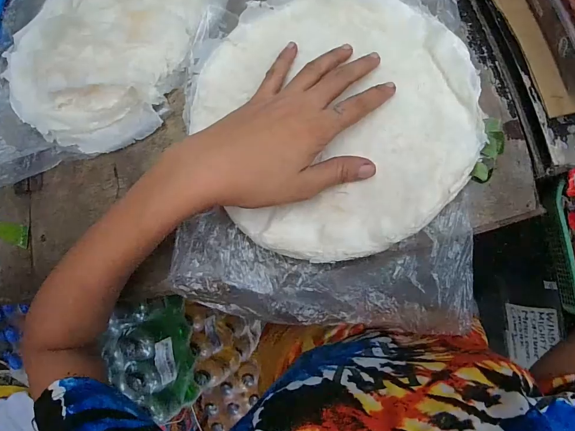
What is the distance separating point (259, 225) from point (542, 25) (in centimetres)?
35.7

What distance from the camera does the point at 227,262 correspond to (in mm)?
279

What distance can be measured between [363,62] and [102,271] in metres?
0.241

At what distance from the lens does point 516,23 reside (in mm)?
281

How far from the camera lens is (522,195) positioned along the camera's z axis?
0.927ft

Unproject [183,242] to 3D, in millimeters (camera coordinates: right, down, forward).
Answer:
(-82, 22, 278)

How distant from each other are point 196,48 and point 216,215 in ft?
0.482

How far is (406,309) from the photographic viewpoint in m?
0.277

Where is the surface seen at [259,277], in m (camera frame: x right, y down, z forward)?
(-0.022, 0.049, 0.279)

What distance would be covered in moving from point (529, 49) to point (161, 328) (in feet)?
2.057

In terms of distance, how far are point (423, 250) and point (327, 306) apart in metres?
0.093

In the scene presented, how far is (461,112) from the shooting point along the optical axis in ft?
0.859

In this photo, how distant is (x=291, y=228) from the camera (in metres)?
0.257

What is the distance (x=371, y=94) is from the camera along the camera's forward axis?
24.9 cm

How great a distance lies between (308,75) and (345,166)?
7.2 cm

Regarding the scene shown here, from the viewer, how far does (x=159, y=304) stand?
54.9cm

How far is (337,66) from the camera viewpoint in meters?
0.254

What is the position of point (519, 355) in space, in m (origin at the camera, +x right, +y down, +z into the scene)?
(0.567, 0.373, 0.727)
